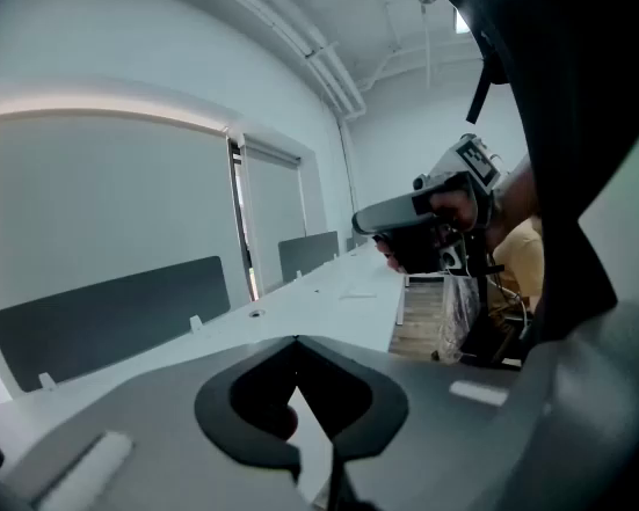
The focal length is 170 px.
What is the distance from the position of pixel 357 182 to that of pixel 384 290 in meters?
2.421

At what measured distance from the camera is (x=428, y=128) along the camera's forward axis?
2275 mm

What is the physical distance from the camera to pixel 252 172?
1.050 metres

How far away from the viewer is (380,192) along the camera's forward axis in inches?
106.75

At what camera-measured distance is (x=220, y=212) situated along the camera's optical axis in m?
0.801

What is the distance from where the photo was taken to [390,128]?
2476 mm

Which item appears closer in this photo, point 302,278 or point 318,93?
point 302,278

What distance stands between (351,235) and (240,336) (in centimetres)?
200.1

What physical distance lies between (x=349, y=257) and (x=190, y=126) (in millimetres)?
1394

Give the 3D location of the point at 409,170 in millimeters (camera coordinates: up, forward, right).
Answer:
(1333, 2514, 1461)

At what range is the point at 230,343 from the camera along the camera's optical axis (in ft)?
1.462

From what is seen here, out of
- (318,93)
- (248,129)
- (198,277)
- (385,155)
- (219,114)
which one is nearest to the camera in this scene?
(198,277)

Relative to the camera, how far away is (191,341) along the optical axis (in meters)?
0.442

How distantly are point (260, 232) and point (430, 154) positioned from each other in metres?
2.895

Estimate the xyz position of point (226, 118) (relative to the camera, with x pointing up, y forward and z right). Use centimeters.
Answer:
(77.4, 74.3, -49.7)

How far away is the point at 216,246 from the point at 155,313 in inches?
17.65

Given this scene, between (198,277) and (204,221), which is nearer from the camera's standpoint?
(198,277)

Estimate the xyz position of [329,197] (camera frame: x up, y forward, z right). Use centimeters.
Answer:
(59.6, 175.2, 11.3)

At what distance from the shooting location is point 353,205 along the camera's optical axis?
2.597 metres

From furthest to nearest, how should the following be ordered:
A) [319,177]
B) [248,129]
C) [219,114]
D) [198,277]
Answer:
1. [319,177]
2. [248,129]
3. [219,114]
4. [198,277]

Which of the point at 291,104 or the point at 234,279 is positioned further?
the point at 291,104

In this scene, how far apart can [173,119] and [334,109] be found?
2711mm

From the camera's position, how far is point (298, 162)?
156.9cm
